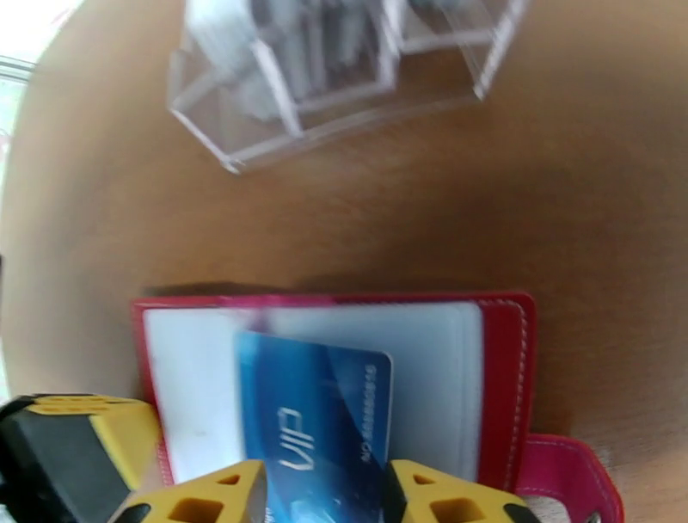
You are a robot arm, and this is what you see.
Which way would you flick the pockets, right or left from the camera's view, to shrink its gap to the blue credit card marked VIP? left
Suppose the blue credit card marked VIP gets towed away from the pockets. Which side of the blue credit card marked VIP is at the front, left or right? left
